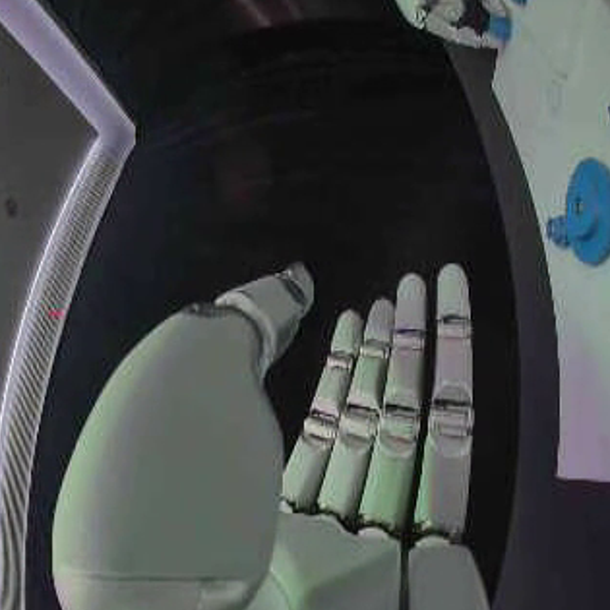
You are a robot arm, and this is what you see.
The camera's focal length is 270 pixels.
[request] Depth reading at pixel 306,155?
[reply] roughly 87.0 cm
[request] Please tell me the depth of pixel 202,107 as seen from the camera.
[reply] roughly 124.1 cm
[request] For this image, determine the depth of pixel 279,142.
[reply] roughly 93.3 cm
